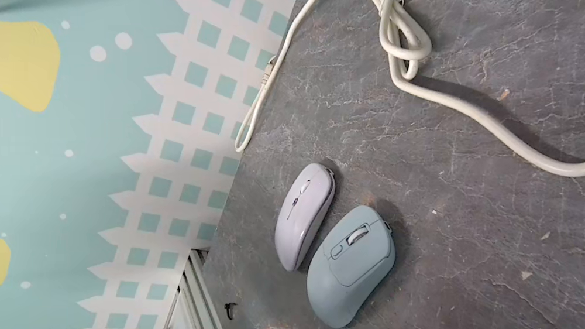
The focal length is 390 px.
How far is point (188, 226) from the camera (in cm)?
68.4
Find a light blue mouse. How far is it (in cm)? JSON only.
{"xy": [353, 260], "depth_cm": 31.4}
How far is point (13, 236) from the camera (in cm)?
56.4
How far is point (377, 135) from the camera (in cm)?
36.5
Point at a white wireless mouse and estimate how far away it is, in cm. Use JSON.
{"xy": [310, 194], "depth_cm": 39.7}
